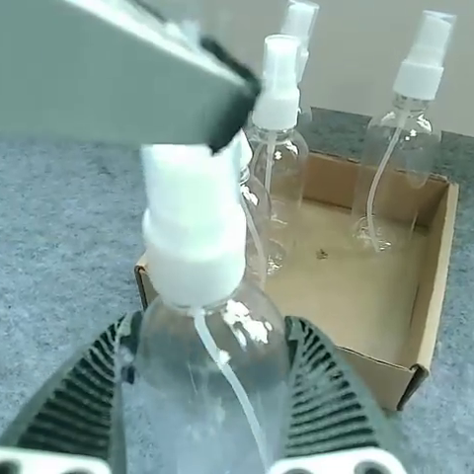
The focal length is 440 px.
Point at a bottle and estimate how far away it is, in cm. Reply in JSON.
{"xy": [401, 143], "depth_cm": 25.6}
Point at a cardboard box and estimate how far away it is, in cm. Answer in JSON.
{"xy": [377, 305], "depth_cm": 26.8}
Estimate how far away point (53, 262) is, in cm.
30.4
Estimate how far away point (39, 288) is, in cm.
28.7
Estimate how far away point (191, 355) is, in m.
0.106
